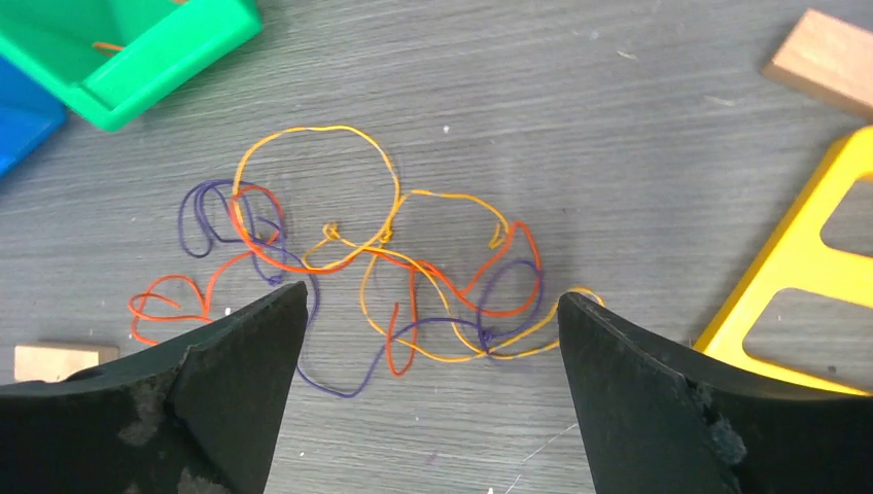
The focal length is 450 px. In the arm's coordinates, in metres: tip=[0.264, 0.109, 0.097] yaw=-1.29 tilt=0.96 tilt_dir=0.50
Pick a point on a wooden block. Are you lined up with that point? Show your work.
Wooden block: pixel (49, 360)
Spot straight below the gripper: (481, 289)
Offset right in the image ≈ -0.287 m
Offset up in the image ≈ -0.054 m
Image right, in the arm's axes = (cos(yaw), sin(yaw)) = (cos(-1.29), sin(-1.29)) = (0.277, -0.961)
Image up, in the arm's axes = (-sin(yaw), cos(yaw)) = (0.961, 0.277)
Move = offset right × image right + offset up × image up = -0.287 × (0.277, -0.961) + (-0.054) × (0.961, 0.277) = (-0.131, 0.261) m
New position = tip + move = (0.264, 0.109) + (-0.131, 0.261) = (0.133, 0.370) m
Distance to move = √((-0.131)² + 0.261²) = 0.292 m
Lined up (within 0.02 m)? 0.292 ≥ 0.02, so no
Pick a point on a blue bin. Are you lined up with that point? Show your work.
Blue bin: pixel (31, 110)
Spot straight below the gripper: (481, 289)
Offset right in the image ≈ -0.276 m
Offset up in the image ≈ 0.105 m
Image right, in the arm's axes = (cos(yaw), sin(yaw)) = (cos(-1.29), sin(-1.29)) = (0.277, -0.961)
Image up, in the arm's axes = (-sin(yaw), cos(yaw)) = (0.961, 0.277)
Move = offset right × image right + offset up × image up = -0.276 × (0.277, -0.961) + 0.105 × (0.961, 0.277) = (0.024, 0.294) m
New position = tip + move = (0.264, 0.109) + (0.024, 0.294) = (0.288, 0.403) m
Distance to move = √(0.024² + 0.294²) = 0.295 m
Lined up (within 0.02 m)? 0.295 ≥ 0.02, so no
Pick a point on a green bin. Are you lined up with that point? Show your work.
Green bin: pixel (174, 36)
Spot straight below the gripper: (481, 289)
Offset right in the image ≈ -0.158 m
Offset up in the image ≈ 0.133 m
Image right, in the arm's axes = (cos(yaw), sin(yaw)) = (cos(-1.29), sin(-1.29)) = (0.277, -0.961)
Image up, in the arm's axes = (-sin(yaw), cos(yaw)) = (0.961, 0.277)
Move = offset right × image right + offset up × image up = -0.158 × (0.277, -0.961) + 0.133 × (0.961, 0.277) = (0.084, 0.189) m
New position = tip + move = (0.264, 0.109) + (0.084, 0.189) = (0.348, 0.298) m
Distance to move = √(0.084² + 0.189²) = 0.207 m
Lined up (within 0.02 m)? 0.207 ≥ 0.02, so no
